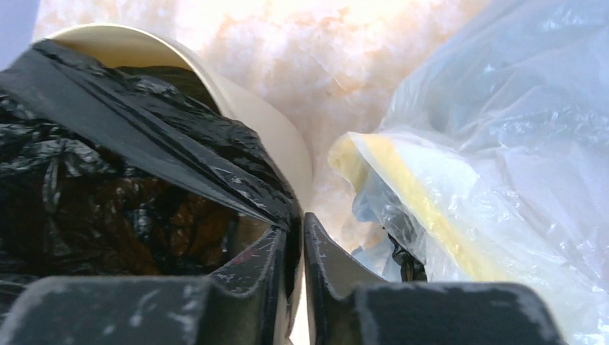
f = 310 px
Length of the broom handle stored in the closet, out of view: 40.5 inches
what is distance between the bag at pixel x=115, y=187 and the spot at x=375, y=149
No need to be exact. Reply in plain English.
In the real scene, the bag at pixel x=115, y=187 and the spot at x=375, y=149 are separated by 234 millimeters, point to point.
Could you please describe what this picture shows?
A dark gripper is at the bottom of the view, near a cream-coloured bin lined with a black plastic bag, with a translucent whitish plastic bag to the right on a pale surface.
Between the spot at x=453, y=155 and the spot at x=487, y=187, what's the distance? No need to be exact. Reply in plain English.
Straight-line distance, the spot at x=453, y=155 to the spot at x=487, y=187: 24 millimeters.
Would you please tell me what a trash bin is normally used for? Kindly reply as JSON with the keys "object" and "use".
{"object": "trash bin", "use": "holding rubbish until it is thrown away"}
How far is the spot at x=401, y=75 to the spot at x=196, y=167? No need to be exact. Reply in plain English.
Taking depth into account, the spot at x=401, y=75 and the spot at x=196, y=167 are 323 millimeters apart.
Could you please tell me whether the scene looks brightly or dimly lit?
The scene looks brightly lit, with the pale surface appearing quite washed out.
Is the bag at pixel x=115, y=187 more than 590 millimeters from where the picture was taken? Answer yes or no.
No.
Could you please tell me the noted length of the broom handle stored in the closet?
The broom handle is noted as 40.5 inches long.
